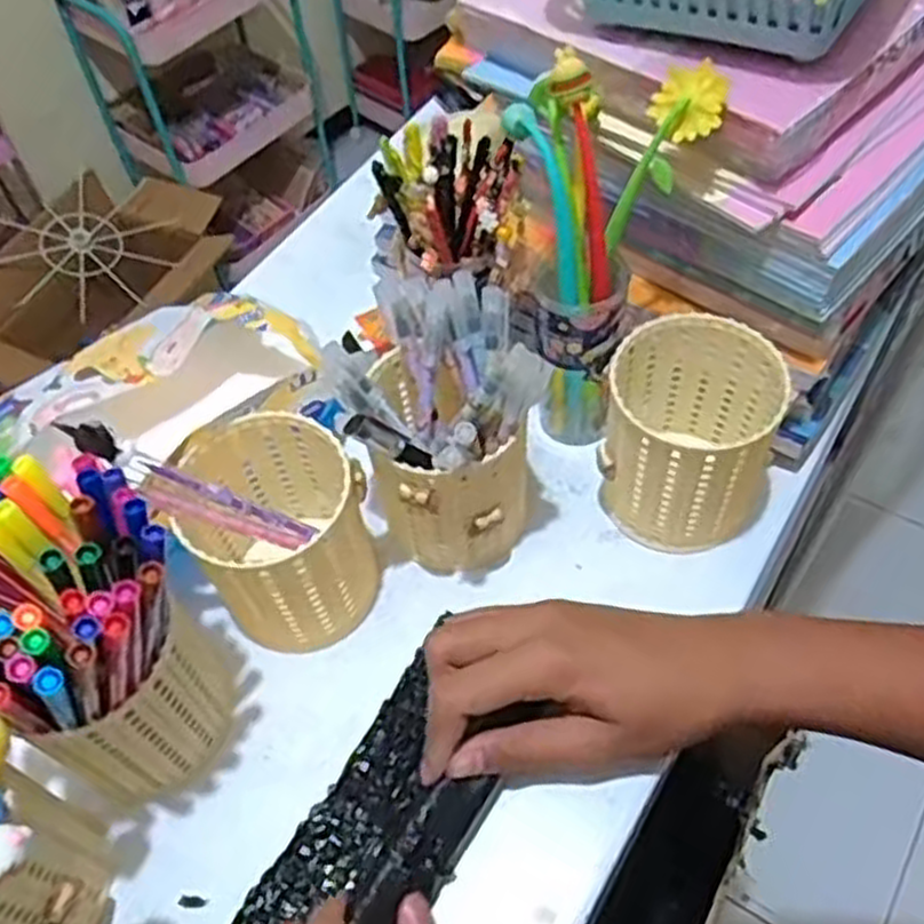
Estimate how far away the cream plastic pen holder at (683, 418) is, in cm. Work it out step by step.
Opposite edges: (694, 312), (694, 552)
Actual size ≈ 12.7 cm
Size in the image = 552 − 312 = 240 px
Focal length ≈ 890 px
Distance from the camera = focal length × actual size ÷ size in the image = 890 × 12.7 ÷ 240 = 47.1 cm
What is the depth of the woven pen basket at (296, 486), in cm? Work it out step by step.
Opposite edges: (279, 411), (279, 652)
Actual size ≈ 12.4 cm
Size in the image = 652 − 411 = 241 px
Distance from the camera = focal length × actual size ÷ size in the image = 890 × 12.4 ÷ 241 = 45.8 cm
